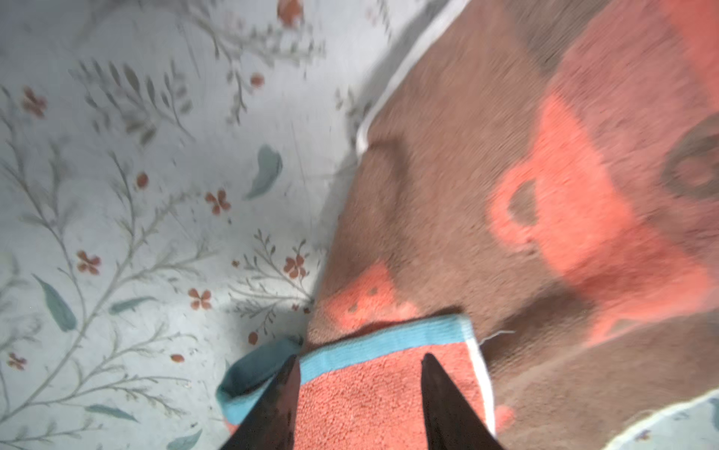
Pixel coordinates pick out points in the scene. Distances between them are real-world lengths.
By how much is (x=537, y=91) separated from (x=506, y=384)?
142 millimetres

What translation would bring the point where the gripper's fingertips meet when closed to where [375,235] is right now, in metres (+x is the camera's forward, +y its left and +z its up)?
(0.035, -0.009, 0.046)

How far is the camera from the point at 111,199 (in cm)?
12.9

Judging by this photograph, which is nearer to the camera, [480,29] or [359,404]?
[480,29]

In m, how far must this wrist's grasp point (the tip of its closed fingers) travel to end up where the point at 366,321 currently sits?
0.040

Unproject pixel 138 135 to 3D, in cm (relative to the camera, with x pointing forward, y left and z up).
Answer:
(12.1, 10.7, 4.0)

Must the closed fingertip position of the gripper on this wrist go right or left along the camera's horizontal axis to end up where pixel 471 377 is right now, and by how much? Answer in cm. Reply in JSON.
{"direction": "right", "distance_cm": 6.1}

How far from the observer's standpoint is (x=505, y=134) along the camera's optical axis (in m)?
0.115

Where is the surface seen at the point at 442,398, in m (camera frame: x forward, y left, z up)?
(0.072, -0.024, -0.046)

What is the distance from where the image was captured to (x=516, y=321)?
0.444ft

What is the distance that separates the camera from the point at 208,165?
124 millimetres

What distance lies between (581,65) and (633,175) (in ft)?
0.178

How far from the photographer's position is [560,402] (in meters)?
0.150

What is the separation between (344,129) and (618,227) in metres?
0.140

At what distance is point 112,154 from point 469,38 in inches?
6.86

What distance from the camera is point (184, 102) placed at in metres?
0.117

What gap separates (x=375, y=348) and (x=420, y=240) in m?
0.058

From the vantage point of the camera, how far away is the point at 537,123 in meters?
0.114

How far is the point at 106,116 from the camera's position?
0.119 metres

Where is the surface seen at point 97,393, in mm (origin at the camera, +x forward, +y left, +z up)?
(159, 166, -100)

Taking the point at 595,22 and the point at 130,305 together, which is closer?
the point at 595,22

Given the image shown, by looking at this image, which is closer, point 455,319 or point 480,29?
point 480,29

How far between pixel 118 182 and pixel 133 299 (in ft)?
0.201

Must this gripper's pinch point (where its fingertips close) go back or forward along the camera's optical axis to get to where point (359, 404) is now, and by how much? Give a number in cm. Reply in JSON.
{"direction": "forward", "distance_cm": 4.4}

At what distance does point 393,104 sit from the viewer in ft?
0.376
